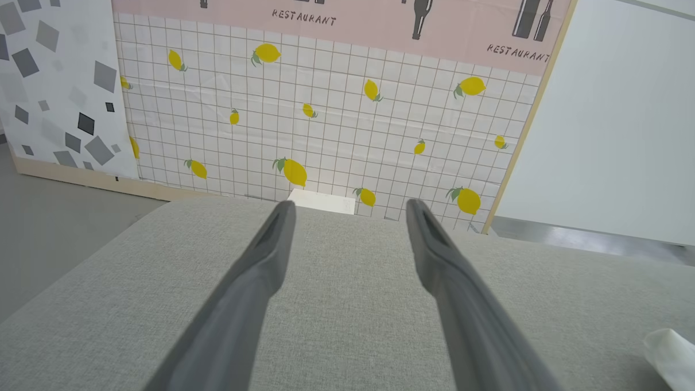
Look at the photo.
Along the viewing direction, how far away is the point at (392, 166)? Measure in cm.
Depth: 88.9 cm.
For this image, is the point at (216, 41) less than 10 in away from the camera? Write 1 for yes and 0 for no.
0
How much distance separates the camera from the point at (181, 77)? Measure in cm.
I'd estimate 80.7 cm.
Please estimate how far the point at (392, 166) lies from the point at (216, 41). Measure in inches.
Just about 24.4 in.
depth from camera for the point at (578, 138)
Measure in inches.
The camera is 38.5 in from the point at (578, 138).
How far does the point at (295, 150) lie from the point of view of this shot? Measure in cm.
Approximately 88.7 cm.
